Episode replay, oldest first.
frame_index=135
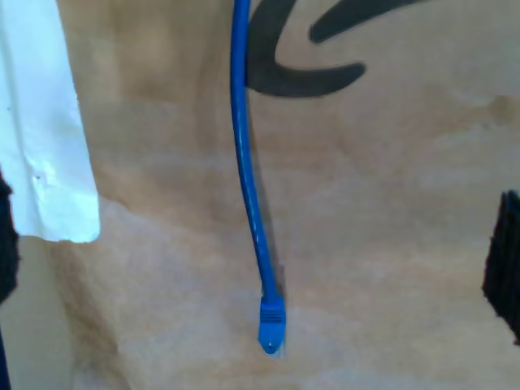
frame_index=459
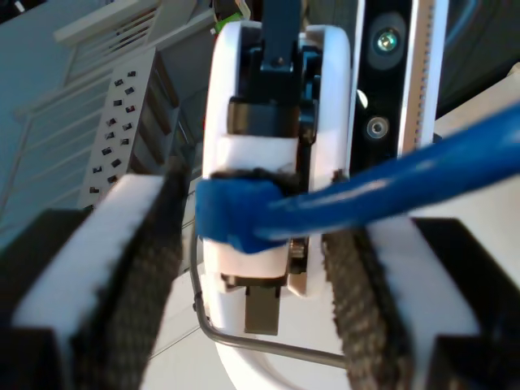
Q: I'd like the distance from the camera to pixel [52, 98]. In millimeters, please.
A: 3074 millimetres or so.
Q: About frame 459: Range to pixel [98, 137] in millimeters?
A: I'd estimate 3110 millimetres.
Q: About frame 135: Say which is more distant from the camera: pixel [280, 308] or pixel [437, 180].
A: I think pixel [280, 308].
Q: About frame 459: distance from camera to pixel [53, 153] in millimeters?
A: 3141 millimetres, roughly.
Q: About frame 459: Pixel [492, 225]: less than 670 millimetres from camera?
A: Nope
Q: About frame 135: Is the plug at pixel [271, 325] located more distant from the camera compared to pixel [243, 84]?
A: Yep
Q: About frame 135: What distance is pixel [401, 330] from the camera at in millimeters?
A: Around 274 millimetres.
